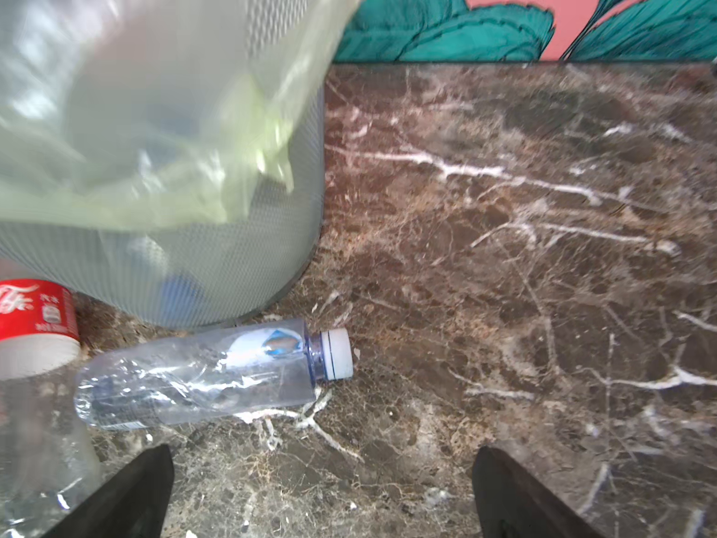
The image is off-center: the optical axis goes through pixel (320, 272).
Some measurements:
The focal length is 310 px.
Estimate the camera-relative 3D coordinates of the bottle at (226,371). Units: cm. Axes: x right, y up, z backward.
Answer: (-5.8, -5.0, -19.7)
